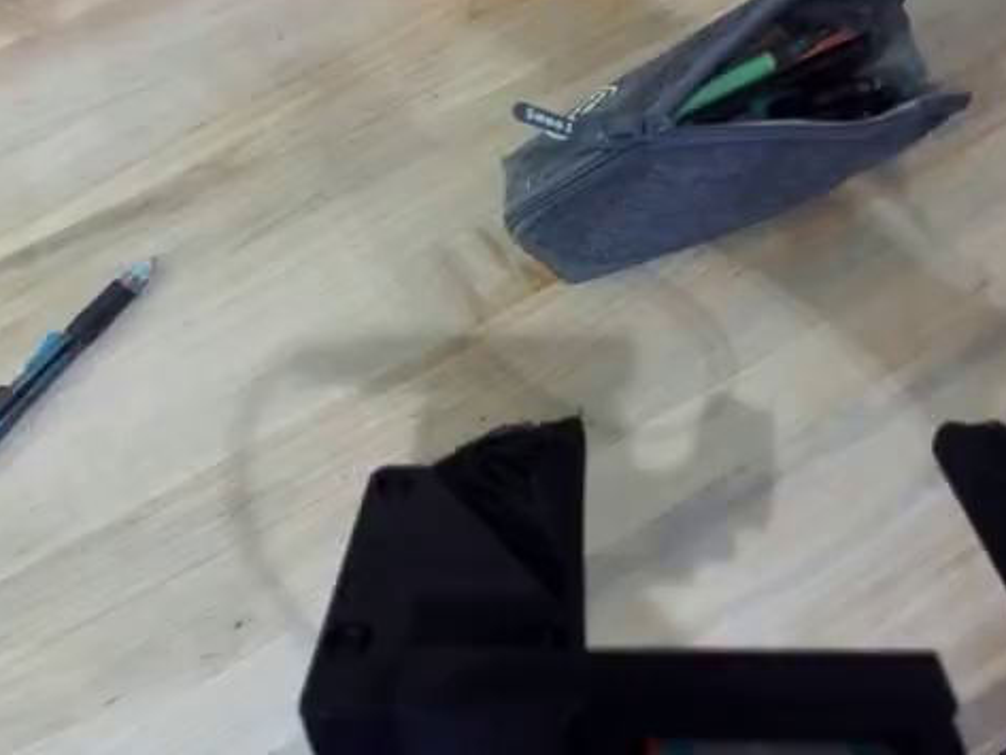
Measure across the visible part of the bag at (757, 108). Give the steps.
Actual span ≈ 23.9 cm
Edge pixels: (505, 223), (914, 37)
Span in pixels = sqrt((914 - 505)^2 + (223 - 37)^2) = 449 px
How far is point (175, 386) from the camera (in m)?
0.385
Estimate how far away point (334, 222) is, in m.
0.399
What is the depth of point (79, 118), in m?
0.382
